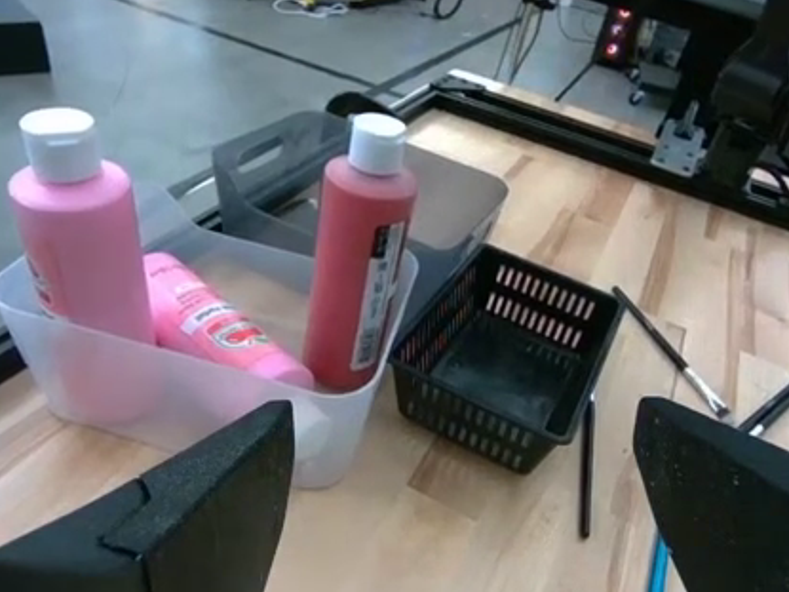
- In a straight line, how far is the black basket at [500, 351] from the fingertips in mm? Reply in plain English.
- Close to 343 mm.
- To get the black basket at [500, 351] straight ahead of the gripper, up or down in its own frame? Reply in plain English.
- In the gripper's own frame, the vertical direction toward the black basket at [500, 351] is down.
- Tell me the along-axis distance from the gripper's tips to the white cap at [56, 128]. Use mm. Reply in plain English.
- It's 162 mm.
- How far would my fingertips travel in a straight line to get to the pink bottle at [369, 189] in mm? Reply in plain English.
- 216 mm, roughly.
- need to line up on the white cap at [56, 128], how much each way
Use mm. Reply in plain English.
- Needs 155 mm left and 42 mm up to point at the white cap at [56, 128].
